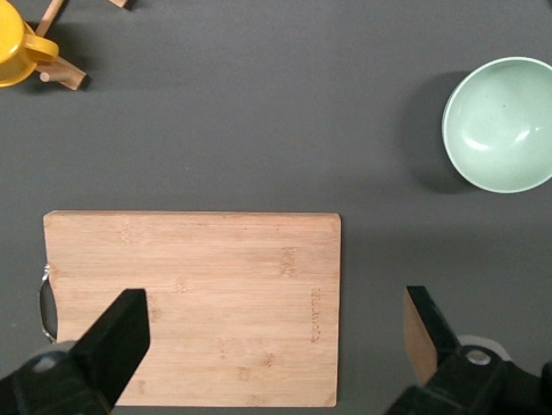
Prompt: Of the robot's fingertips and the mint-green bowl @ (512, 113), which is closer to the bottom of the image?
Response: The robot's fingertips are closer to the bottom edge than the mint-green bowl @ (512, 113).

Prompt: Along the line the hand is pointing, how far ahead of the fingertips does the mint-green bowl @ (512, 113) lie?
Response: 31.2 centimetres from the fingertips.

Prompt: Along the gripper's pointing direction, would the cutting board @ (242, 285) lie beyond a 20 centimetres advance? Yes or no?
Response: yes

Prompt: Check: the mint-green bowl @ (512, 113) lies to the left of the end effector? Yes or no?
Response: no

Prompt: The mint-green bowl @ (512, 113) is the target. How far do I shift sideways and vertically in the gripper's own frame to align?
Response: Move 23.1 centimetres right and 7.4 centimetres up.

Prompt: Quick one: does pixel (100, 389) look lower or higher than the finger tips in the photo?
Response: Pixel (100, 389) is lower in the photo.

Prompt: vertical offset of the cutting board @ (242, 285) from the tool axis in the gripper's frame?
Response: It's 12.1 centimetres down in the gripper's frame.

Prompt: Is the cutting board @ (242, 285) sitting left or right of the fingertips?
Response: Left, I think.

